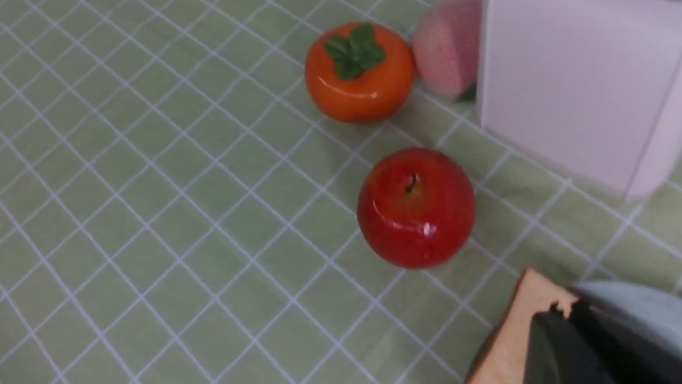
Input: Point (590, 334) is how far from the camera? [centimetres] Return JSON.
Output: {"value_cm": 9.8}
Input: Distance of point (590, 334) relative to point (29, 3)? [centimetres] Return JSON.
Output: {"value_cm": 78.8}
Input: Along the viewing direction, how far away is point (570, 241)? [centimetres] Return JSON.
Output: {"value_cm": 42.3}
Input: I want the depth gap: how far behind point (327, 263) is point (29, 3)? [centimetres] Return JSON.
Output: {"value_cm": 26.4}
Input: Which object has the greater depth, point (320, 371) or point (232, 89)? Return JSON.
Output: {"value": "point (232, 89)"}
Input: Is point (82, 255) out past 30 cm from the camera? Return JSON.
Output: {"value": true}
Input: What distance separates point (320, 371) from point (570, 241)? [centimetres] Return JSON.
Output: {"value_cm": 20.0}
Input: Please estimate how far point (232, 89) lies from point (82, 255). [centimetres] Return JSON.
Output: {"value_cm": 20.4}
